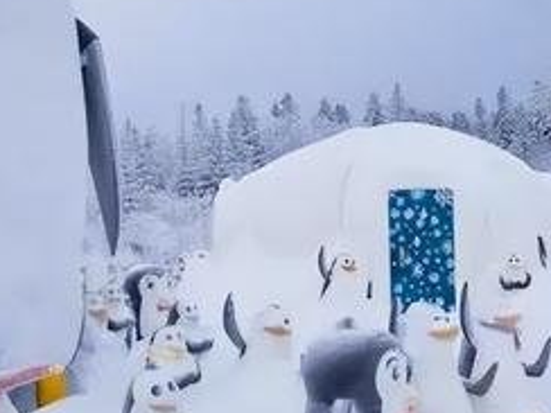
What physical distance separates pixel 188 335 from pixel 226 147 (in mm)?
20780

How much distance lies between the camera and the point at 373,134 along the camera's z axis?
37.8 feet

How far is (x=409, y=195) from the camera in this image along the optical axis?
345 inches

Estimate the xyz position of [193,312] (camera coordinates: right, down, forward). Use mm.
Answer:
(-799, 1084, 6392)

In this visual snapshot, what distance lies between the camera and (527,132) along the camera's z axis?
24.4m

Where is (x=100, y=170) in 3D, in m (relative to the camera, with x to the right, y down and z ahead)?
(-1.24, -0.25, 4.71)

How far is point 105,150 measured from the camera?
15.3 ft

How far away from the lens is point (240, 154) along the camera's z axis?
26.0m

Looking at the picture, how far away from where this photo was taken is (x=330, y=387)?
324cm

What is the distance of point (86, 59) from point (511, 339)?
3.57 meters

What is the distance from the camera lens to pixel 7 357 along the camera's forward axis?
3649 mm

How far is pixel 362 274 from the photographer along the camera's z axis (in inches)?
286

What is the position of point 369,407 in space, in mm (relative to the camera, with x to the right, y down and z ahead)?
(495, 1042, 3158)

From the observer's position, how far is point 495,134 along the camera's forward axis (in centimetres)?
2613
